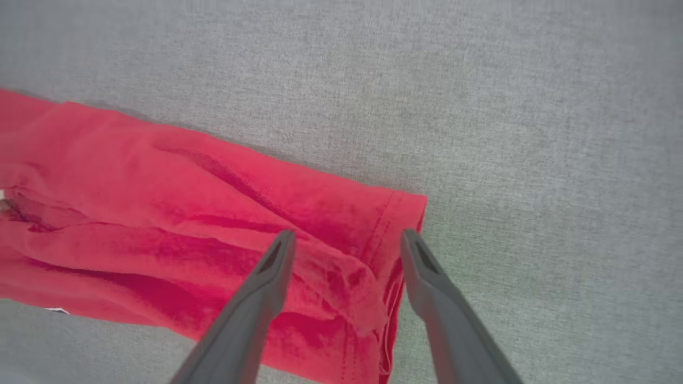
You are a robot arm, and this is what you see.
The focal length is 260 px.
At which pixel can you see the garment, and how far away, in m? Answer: <160, 213>, 0.140 metres
